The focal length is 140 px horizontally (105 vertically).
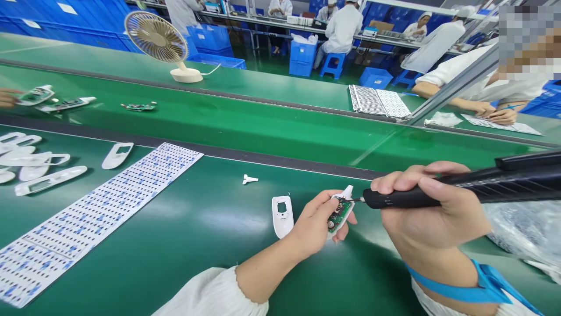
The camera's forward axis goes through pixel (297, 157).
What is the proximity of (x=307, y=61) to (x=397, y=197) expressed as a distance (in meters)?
2.982

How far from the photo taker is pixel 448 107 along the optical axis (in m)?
0.696

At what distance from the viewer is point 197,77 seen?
1.904 ft

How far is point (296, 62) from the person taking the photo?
2.203 m

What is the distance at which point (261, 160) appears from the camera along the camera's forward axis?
0.346 meters

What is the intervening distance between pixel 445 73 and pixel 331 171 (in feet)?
3.008

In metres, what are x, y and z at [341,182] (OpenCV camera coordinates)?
(0.108, 0.083, 0.337)

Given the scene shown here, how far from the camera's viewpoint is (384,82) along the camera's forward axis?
2249mm

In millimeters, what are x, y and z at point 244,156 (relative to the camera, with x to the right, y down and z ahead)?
(-137, -1, 347)

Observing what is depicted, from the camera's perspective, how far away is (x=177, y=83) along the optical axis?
0.602 m

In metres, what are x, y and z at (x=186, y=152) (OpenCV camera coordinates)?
(-0.280, -0.017, 0.341)

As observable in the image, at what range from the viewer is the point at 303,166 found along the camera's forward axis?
344 mm

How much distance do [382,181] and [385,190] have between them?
16mm

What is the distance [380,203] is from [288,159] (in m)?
0.236

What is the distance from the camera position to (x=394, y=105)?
631mm

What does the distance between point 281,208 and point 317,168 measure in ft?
0.477

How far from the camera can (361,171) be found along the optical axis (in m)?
0.363
